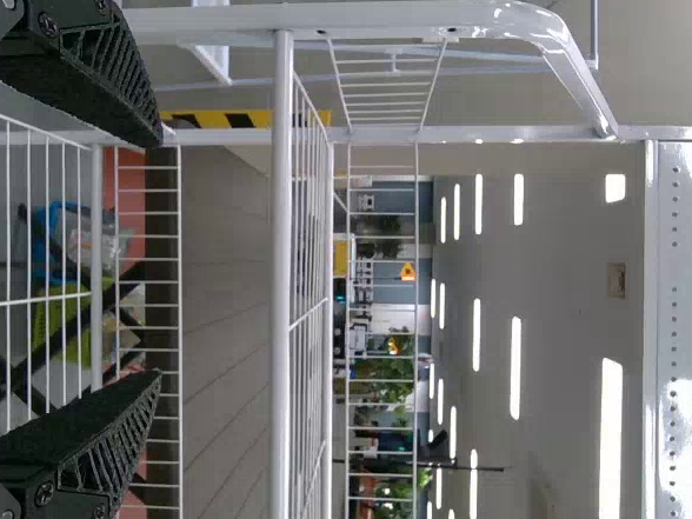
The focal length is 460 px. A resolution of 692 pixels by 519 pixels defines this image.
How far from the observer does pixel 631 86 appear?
1447mm

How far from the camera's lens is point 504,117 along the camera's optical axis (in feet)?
4.880

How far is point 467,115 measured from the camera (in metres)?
1.499

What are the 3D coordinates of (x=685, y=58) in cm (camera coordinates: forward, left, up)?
(143.1, -105.9, 62.9)

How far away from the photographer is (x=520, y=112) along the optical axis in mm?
1482

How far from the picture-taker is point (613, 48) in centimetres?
145.3

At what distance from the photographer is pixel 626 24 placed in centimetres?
144.9

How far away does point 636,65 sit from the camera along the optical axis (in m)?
1.446

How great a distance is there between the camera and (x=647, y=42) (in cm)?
144.2

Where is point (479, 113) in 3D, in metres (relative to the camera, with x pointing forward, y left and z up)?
(1.495, -0.433, 0.474)

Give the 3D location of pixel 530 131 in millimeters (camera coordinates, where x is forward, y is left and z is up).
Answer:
(500, -200, 139)

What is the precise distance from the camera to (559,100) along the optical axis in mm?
1470
